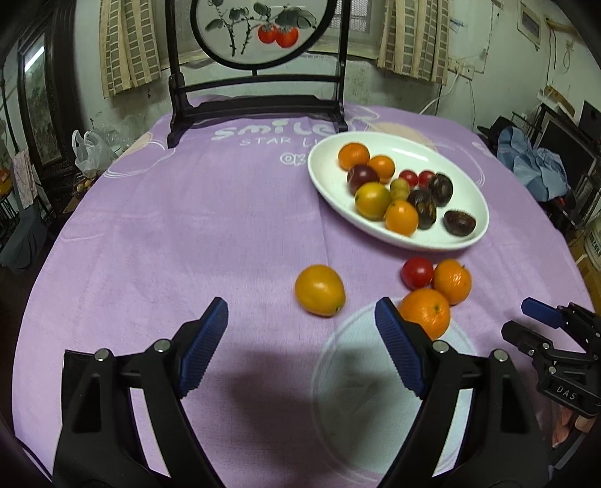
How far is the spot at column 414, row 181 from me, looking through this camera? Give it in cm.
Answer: 27.3 centimetres.
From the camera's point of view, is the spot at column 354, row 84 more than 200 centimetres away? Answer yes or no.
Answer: No.
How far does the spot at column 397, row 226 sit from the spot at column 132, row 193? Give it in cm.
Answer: 34.4 centimetres.
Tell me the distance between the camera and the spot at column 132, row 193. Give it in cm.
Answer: 26.5 centimetres.
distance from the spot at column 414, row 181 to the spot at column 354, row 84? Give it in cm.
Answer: 88.5 centimetres.
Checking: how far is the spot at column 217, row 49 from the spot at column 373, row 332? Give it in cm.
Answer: 53.6 centimetres.
